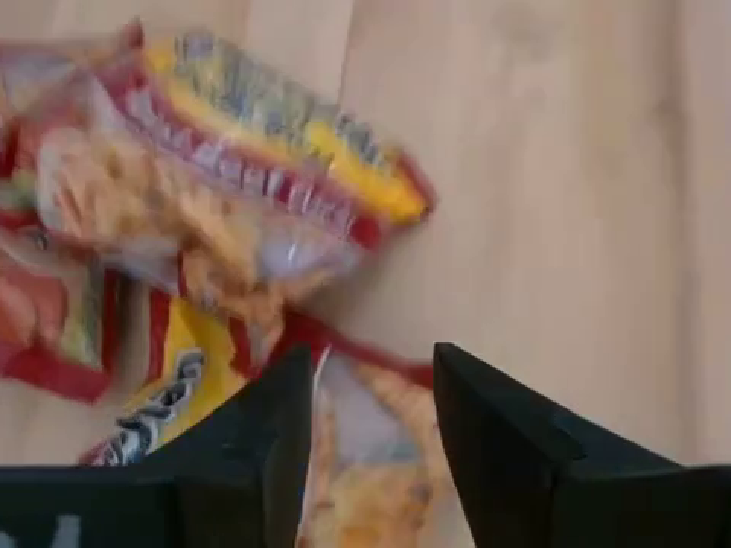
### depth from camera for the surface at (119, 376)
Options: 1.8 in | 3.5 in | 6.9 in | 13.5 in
6.9 in

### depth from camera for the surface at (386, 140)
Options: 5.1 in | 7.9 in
7.9 in

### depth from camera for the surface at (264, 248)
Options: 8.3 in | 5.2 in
5.2 in

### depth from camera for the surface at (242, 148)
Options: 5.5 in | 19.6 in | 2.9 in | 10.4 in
5.5 in

